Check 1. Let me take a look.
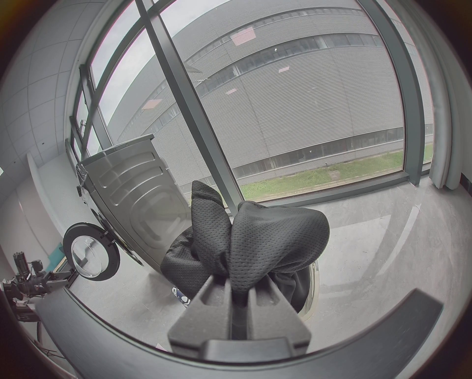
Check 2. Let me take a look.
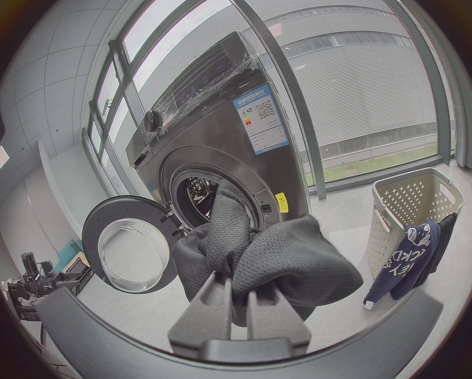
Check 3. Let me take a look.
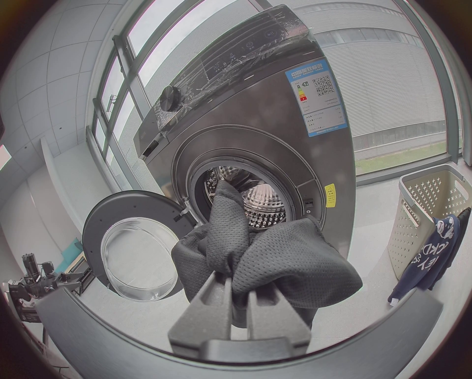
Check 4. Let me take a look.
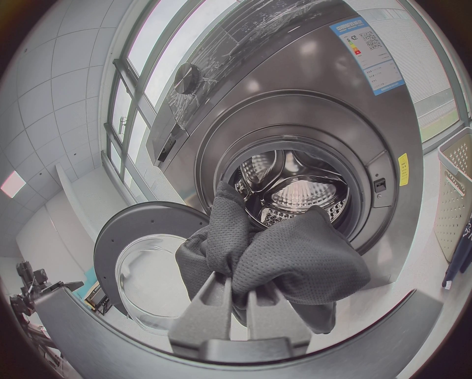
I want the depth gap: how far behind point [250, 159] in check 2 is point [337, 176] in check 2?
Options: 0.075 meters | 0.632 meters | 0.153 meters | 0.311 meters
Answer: 0.632 meters
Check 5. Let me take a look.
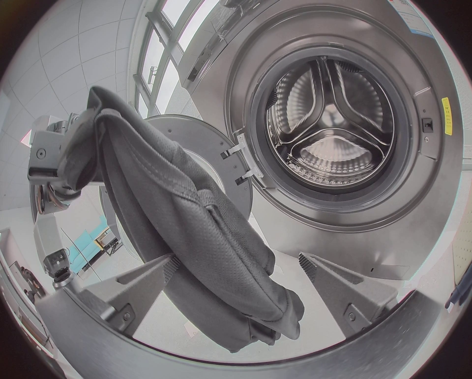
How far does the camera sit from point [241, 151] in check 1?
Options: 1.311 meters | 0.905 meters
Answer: 0.905 meters
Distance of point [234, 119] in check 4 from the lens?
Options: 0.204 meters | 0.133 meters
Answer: 0.204 meters
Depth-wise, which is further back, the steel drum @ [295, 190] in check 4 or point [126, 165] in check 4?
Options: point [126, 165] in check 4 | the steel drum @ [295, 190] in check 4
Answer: point [126, 165] in check 4
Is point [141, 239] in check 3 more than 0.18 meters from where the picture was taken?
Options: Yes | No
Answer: Yes
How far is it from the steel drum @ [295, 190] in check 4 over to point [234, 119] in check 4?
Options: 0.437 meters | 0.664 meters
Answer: 0.437 meters
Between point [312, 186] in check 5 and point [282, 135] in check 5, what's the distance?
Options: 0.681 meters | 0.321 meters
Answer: 0.321 meters
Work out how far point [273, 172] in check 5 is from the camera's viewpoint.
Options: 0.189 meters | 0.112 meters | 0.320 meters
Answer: 0.320 meters
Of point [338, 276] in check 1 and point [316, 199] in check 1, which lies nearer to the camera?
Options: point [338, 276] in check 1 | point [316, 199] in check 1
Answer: point [338, 276] in check 1
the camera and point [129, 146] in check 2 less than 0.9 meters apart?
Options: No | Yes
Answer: Yes
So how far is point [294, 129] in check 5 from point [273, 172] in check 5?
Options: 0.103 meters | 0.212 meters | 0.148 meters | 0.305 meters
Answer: 0.305 meters
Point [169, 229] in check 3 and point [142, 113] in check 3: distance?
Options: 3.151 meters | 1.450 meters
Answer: 1.450 meters
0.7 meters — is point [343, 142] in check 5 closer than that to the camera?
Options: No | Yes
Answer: Yes
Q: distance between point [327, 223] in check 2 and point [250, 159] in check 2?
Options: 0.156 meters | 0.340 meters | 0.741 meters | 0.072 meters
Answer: 0.741 meters
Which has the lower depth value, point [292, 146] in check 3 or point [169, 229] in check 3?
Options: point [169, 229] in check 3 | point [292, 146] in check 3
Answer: point [292, 146] in check 3
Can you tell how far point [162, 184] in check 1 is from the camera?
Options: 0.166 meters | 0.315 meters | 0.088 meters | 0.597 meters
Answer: 0.597 meters
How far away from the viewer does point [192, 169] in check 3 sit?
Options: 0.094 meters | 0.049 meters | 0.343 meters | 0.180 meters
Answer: 0.343 meters
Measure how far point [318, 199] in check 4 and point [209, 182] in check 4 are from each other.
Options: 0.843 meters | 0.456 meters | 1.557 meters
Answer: 0.456 meters
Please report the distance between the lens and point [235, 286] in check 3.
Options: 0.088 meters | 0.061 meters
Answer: 0.061 meters
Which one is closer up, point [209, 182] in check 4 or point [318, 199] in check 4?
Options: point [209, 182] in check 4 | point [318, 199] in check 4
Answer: point [209, 182] in check 4
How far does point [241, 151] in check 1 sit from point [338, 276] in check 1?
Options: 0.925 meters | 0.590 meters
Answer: 0.925 meters
